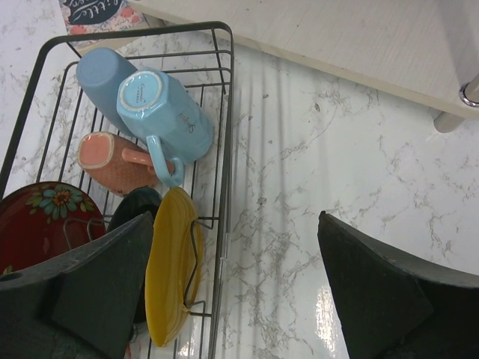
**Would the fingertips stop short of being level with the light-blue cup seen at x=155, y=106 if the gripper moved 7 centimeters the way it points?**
yes

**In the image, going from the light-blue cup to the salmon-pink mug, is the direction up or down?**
down

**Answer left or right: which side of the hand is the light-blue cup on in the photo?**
left

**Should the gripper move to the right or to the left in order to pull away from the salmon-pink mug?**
right

